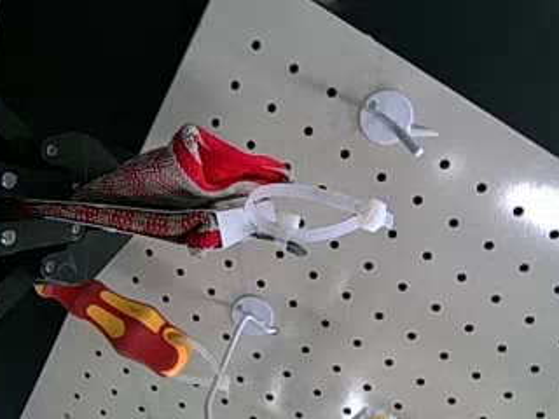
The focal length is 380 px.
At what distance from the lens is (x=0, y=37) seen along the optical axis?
0.920ft

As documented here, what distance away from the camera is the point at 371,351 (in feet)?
0.940

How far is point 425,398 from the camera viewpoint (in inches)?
11.38

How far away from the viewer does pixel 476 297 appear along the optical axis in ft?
0.855

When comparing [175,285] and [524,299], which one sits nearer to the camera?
[524,299]

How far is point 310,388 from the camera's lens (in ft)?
1.001

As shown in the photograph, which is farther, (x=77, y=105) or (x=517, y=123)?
(x=77, y=105)

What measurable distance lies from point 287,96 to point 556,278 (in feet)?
0.718

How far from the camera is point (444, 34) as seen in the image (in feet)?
0.759

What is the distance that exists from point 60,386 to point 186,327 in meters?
0.153

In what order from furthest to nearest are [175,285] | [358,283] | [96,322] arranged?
[175,285] → [358,283] → [96,322]

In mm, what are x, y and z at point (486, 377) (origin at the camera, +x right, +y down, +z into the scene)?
(155, 126, 275)

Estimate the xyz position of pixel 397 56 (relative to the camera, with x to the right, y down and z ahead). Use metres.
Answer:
(0.073, -0.095, 0.231)

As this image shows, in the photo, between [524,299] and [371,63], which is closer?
[371,63]

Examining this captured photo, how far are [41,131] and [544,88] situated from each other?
0.355 meters

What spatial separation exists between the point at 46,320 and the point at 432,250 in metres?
0.336

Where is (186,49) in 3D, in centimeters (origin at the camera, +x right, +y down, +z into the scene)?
(-6.4, -11.0, 26.0)

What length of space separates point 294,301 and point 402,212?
0.346 feet

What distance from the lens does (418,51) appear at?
23.8 cm

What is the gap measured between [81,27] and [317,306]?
0.263 m

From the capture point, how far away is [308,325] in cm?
29.0

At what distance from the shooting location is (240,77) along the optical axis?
251 millimetres

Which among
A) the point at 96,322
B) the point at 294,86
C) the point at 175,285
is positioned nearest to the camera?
the point at 96,322
